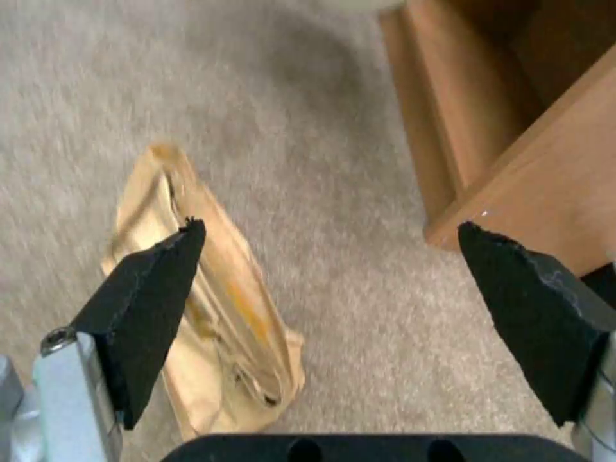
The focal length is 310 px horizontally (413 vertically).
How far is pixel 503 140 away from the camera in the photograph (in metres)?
0.404

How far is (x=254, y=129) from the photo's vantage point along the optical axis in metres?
0.317

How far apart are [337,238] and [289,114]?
121 millimetres

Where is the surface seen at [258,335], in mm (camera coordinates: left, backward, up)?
(31, -198, -50)

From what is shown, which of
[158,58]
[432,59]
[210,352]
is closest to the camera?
[210,352]

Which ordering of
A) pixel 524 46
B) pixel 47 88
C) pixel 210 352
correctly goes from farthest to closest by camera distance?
1. pixel 524 46
2. pixel 47 88
3. pixel 210 352

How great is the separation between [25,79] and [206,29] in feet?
0.558

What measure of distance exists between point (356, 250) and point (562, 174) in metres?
0.225

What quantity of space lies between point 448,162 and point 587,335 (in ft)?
1.004

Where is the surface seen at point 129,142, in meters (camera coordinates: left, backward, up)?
(0.147, -0.254, 0.055)

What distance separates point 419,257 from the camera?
0.349 metres

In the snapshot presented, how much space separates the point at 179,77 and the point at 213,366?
0.217 metres

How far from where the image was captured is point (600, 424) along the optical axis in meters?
0.070

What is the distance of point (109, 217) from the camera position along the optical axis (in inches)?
8.86

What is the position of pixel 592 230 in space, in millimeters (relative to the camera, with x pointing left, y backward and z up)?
(-365, -395, 2)

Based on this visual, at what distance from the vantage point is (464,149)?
358 mm

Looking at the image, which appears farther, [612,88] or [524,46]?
[524,46]

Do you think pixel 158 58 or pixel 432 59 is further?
pixel 432 59

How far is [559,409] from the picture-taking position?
80mm

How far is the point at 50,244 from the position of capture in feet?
0.665

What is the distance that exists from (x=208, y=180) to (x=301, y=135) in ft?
0.384

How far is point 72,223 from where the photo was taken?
0.698 ft
